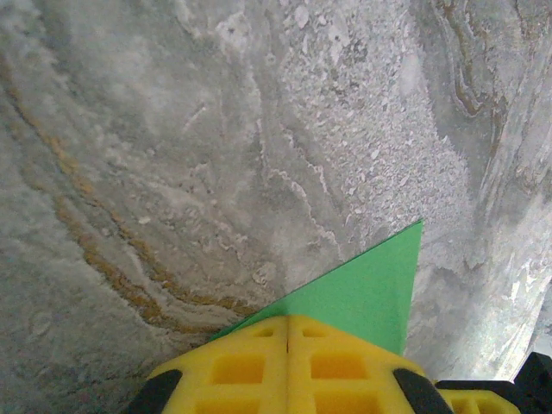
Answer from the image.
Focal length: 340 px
What's the camera's distance to the spot at pixel (x=485, y=318)?
A. 187mm
B. 526mm
C. 264mm
D. 373mm
C
How far is the spot at pixel (x=240, y=13) from me, looking through this camera?
A. 61mm
B. 123mm
A
Could you estimate how far the spot at pixel (x=40, y=175) is from the camera?
A. 47mm
B. 23mm
A
